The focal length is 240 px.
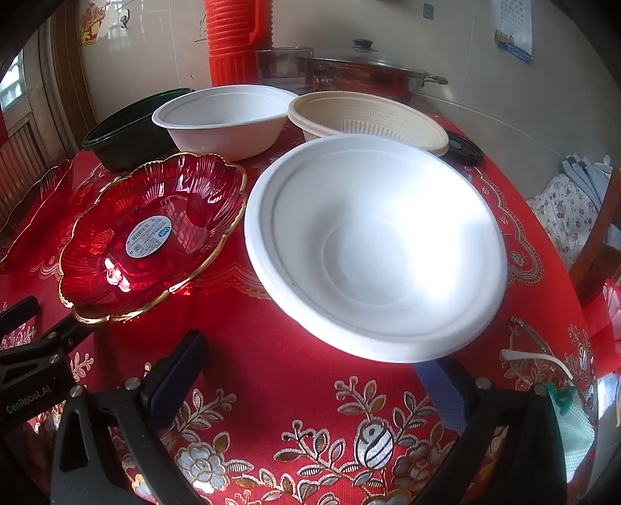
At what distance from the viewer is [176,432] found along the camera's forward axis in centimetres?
8.1

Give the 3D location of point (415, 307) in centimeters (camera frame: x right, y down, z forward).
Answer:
(5.5, 2.3, 11.2)

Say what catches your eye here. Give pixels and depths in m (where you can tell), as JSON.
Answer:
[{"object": "white bowl", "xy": [376, 244], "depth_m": 0.133}, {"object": "floral cushioned chair", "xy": [571, 217]}, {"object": "red plate", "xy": [151, 237], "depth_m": 0.151}]

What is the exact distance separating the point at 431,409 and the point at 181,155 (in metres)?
0.257

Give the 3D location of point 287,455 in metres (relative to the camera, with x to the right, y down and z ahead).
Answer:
(-0.009, 0.084, 0.079)

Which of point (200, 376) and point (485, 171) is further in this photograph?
point (485, 171)

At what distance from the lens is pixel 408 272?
0.125 metres

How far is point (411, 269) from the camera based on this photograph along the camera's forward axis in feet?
0.410

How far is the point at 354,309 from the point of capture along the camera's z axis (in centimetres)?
11.7

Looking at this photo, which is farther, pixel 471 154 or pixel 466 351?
pixel 471 154

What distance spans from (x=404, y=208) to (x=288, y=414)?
0.127 m

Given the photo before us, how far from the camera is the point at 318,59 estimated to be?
261mm

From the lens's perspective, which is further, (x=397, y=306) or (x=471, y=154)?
(x=471, y=154)

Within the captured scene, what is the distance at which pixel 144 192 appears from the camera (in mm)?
174

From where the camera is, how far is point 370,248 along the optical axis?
13.2cm

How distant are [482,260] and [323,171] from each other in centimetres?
9.6

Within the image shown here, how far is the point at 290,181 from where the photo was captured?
0.118m

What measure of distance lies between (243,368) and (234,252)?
72mm
